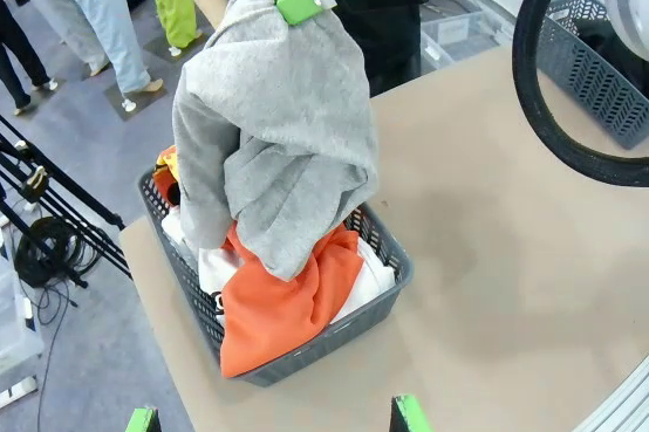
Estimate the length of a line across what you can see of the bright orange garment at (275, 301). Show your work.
Physical span ~ 12.7 cm
Edges: (223, 302), (346, 300)
Span in pixels = sqrt((346 - 223)**2 + (302 - 300)**2) = 123 px
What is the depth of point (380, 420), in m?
0.475
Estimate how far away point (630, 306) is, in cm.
45.4
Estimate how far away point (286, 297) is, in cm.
40.3
